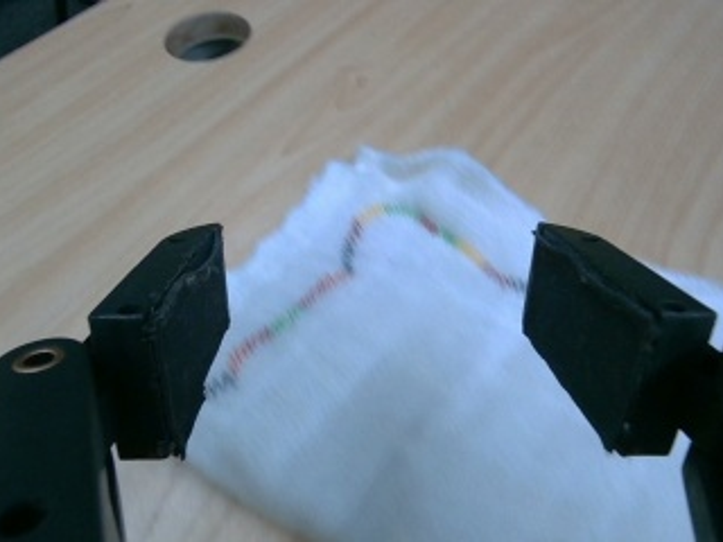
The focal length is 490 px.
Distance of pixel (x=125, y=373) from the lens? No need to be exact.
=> 7 cm
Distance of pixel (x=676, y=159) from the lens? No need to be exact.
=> 22 cm
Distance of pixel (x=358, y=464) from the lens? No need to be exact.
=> 15 cm
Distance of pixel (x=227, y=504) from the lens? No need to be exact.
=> 14 cm
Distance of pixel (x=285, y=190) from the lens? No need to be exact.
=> 21 cm
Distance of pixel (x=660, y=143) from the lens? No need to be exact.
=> 22 cm
